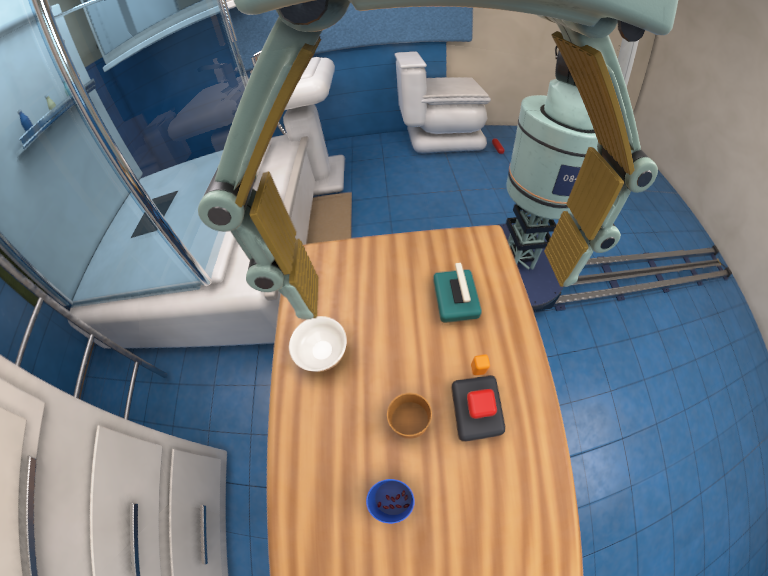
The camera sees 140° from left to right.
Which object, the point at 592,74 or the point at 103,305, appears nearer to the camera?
the point at 592,74

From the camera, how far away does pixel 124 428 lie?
0.662 meters

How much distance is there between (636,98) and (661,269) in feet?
7.067

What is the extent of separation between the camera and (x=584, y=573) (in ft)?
2.438

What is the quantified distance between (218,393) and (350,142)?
7.362ft

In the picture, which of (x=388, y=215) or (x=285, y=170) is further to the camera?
(x=388, y=215)

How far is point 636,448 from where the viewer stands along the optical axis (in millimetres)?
1017

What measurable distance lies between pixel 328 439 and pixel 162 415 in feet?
4.678

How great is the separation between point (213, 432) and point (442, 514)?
1300 mm

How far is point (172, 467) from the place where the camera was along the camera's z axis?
81.2 cm

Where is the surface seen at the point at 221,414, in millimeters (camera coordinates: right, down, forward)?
(-809, 630, 1331)

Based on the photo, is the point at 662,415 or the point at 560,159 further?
the point at 662,415

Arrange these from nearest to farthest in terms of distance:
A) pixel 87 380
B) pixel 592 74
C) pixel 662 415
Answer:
1. pixel 592 74
2. pixel 662 415
3. pixel 87 380

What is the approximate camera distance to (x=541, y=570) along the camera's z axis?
34.9cm

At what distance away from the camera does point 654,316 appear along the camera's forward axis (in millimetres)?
1377

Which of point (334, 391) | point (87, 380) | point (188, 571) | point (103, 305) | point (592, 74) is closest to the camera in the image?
point (592, 74)

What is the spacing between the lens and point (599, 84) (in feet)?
0.266

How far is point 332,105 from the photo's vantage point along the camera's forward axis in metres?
2.345

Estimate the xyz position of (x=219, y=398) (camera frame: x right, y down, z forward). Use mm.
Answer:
(-838, 563, 1379)

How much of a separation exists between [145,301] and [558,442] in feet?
5.613

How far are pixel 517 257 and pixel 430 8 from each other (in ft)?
6.369

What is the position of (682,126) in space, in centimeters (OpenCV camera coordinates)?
(276.0, -149.3, 166.8)

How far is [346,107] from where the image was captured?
2.374m
